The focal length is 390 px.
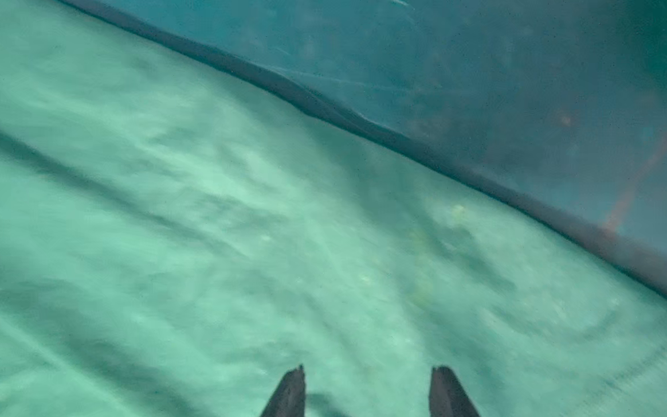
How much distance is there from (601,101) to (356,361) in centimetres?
13.8

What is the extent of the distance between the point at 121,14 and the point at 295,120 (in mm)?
79

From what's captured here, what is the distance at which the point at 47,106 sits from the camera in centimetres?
16.5

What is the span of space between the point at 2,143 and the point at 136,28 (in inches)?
3.02

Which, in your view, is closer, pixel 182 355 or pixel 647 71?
pixel 647 71

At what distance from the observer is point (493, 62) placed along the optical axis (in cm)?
13.6

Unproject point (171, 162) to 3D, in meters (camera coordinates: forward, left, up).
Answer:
(0.161, 0.065, 0.019)

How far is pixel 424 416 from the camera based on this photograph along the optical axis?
17.4 cm

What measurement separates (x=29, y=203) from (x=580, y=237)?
0.231 metres

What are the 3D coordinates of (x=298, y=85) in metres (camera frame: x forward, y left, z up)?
(0.149, 0.013, 0.045)

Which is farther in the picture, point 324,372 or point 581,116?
point 324,372

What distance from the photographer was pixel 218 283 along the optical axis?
0.172m

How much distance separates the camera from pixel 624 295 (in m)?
0.143

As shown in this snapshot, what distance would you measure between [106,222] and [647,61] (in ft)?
0.725

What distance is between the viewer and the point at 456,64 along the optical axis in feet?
0.454

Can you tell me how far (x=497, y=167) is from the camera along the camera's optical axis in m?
0.145

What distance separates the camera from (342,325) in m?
0.169

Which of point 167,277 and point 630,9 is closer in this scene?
point 630,9

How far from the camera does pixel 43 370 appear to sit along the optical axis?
0.199 meters

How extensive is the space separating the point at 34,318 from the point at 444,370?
192 mm

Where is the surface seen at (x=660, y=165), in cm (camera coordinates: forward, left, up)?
(13.5, -12.3, 1.5)
